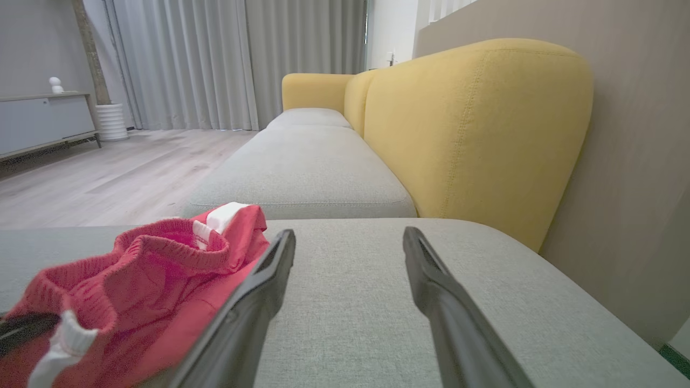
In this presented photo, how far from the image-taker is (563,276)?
0.36 meters

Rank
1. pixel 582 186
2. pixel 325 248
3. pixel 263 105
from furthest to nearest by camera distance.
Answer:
pixel 263 105 > pixel 582 186 > pixel 325 248

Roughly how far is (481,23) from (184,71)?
11.160ft

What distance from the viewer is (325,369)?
20.3 centimetres

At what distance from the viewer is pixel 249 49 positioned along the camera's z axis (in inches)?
122.05

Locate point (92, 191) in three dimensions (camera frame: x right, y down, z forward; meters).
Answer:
(-1.464, -0.142, 1.489)

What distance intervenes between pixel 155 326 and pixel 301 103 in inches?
107.80

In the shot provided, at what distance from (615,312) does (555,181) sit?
0.29 metres

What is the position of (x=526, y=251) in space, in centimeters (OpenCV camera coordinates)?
(27.9, 5.6, 40.5)

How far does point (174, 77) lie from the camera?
3130mm

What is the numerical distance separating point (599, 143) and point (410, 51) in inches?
55.87

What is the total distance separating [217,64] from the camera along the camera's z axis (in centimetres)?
310.9

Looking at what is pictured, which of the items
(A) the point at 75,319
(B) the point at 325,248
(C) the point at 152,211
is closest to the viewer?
(A) the point at 75,319

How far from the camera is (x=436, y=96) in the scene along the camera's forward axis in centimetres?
60.4

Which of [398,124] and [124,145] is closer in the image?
[398,124]

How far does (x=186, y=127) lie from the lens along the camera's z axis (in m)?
3.37

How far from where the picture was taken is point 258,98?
10.907 ft

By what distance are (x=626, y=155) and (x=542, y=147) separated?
0.483 feet

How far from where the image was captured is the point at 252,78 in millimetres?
3211

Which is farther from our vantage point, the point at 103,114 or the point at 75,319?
the point at 103,114

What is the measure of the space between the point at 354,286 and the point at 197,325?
0.15 meters

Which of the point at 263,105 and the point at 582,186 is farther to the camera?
the point at 263,105

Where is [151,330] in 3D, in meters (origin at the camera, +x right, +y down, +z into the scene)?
(-0.131, 0.078, 0.176)
